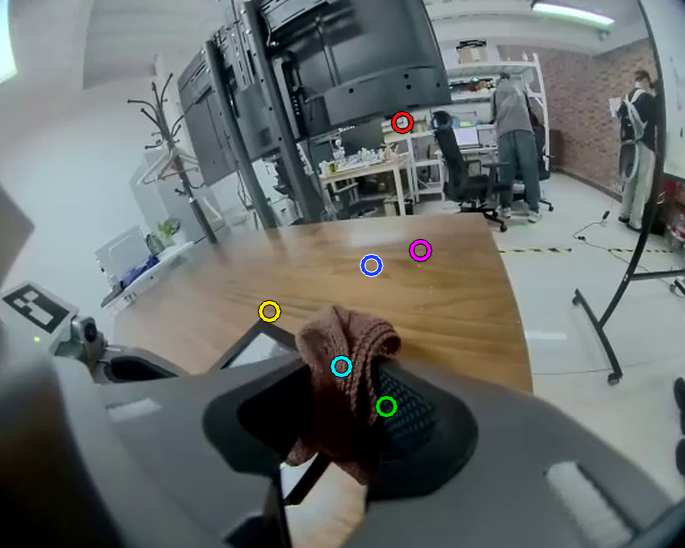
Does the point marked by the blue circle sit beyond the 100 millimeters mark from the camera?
yes
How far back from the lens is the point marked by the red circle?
2243 millimeters
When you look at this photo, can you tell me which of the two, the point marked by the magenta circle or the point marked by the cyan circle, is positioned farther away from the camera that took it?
the point marked by the magenta circle
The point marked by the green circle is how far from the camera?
80 millimeters
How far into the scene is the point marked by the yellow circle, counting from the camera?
254 millimeters
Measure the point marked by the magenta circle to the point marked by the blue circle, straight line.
81 millimeters
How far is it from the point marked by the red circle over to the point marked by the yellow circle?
3175 millimeters
